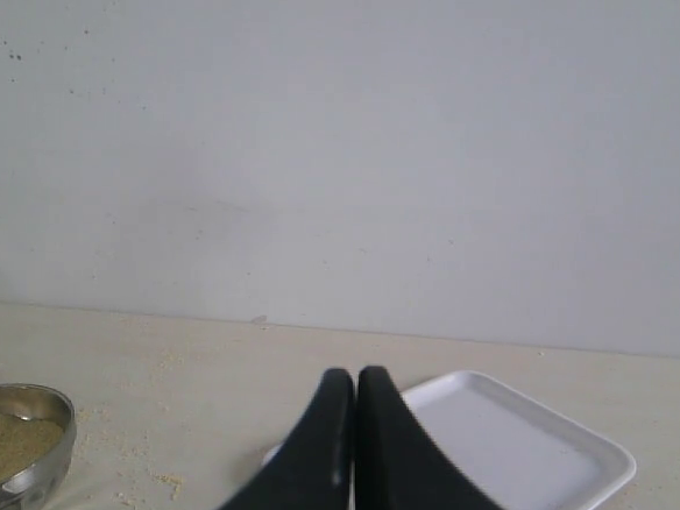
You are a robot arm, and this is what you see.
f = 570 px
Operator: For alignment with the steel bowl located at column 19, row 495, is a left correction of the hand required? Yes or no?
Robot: Yes.
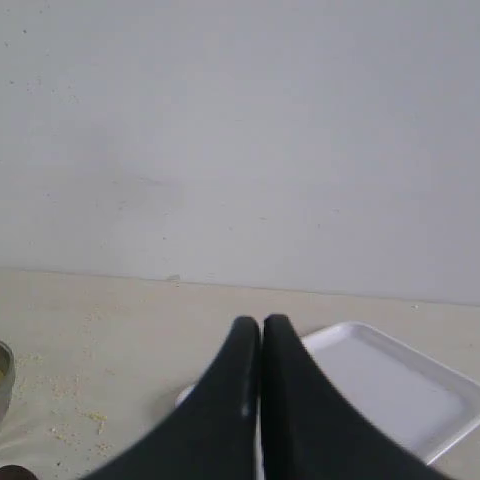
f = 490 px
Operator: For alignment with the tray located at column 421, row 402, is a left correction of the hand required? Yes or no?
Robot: No.
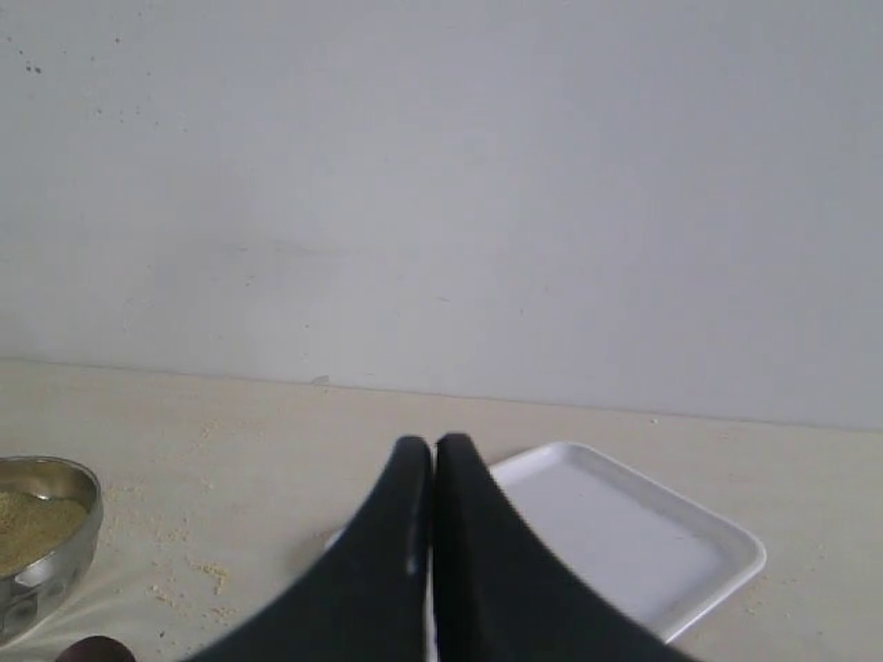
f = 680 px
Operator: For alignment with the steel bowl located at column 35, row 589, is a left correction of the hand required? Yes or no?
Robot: Yes.
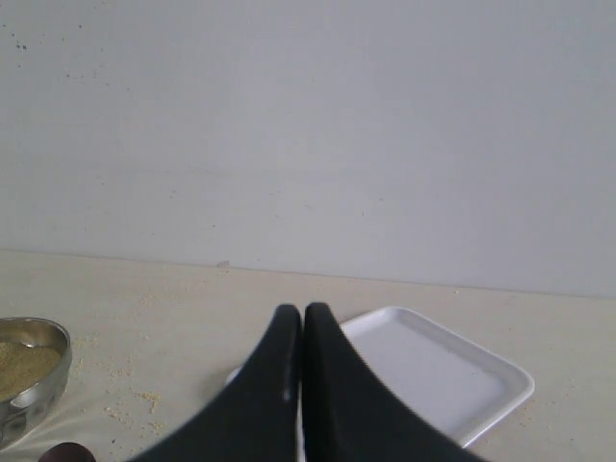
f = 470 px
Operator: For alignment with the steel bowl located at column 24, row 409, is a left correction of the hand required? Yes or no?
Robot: Yes.
